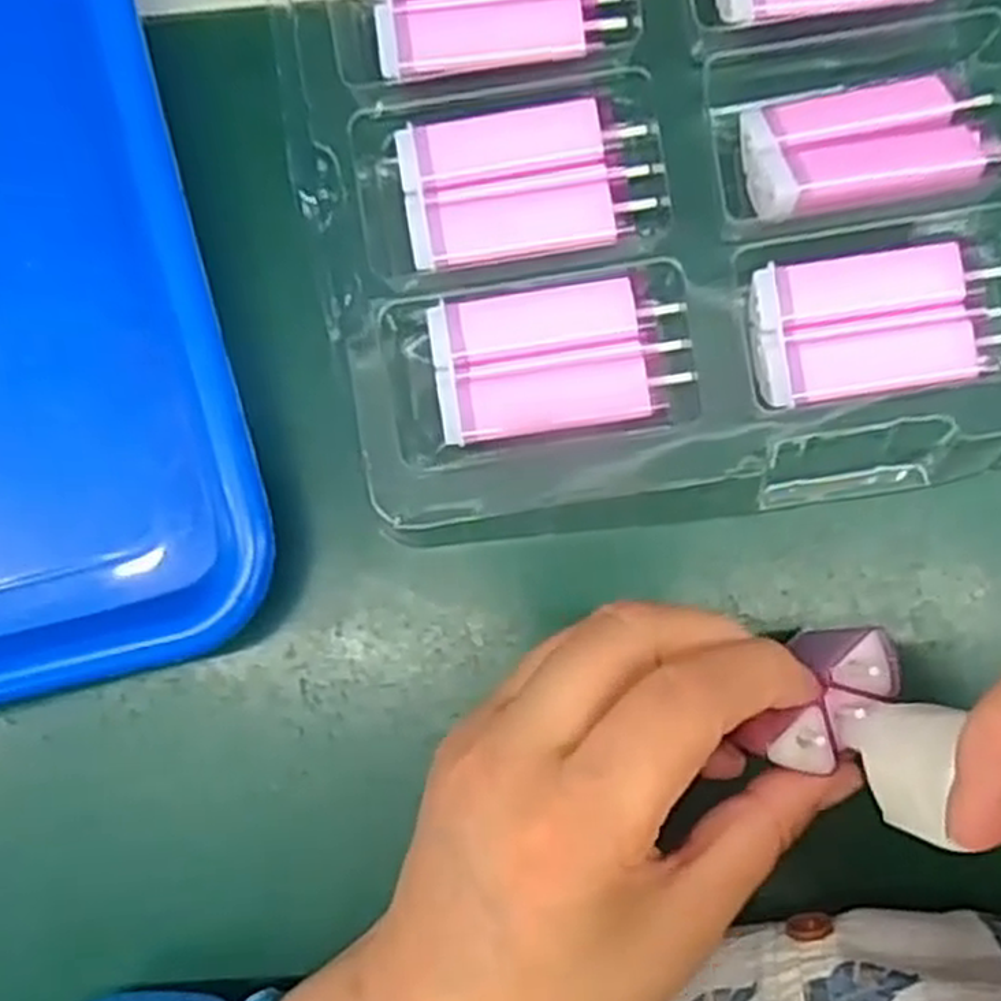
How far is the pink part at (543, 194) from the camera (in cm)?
28.0
